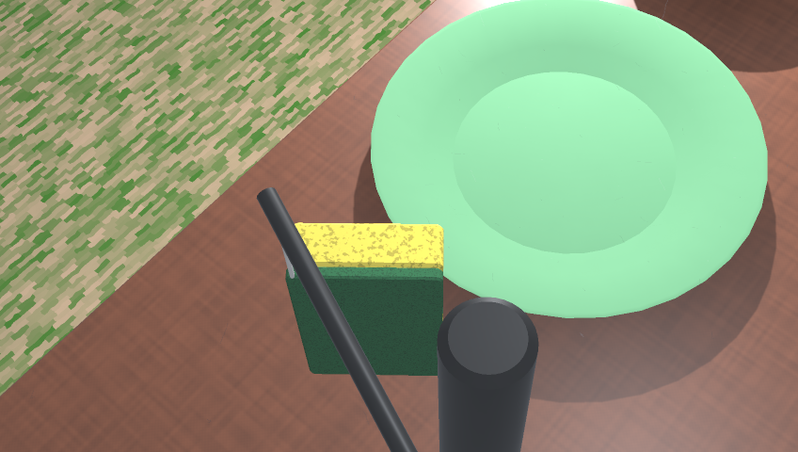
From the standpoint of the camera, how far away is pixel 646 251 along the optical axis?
65.1cm

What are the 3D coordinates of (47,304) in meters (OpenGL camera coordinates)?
(-0.537, -0.120, -1.582)

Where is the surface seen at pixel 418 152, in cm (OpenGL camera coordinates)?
(1.3, 5.0, -69.5)

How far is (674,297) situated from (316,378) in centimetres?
22.0

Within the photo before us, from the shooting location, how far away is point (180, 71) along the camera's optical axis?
71.40 inches

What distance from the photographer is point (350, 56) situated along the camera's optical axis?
1815mm

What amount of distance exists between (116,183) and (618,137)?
116.5 cm

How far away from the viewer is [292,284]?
1.524ft

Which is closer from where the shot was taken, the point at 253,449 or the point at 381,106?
the point at 253,449

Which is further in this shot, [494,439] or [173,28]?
[173,28]

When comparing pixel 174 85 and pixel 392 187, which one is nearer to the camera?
pixel 392 187

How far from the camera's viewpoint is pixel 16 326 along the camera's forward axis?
156.5 cm

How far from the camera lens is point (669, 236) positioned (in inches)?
25.82

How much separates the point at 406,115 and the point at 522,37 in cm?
10.8

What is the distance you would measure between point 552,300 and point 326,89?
47.50 inches

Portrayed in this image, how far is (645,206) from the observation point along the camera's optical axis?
674 mm

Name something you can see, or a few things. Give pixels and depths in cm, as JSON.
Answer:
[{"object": "plate", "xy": [571, 155], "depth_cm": 69.7}]

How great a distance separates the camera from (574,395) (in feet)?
2.01
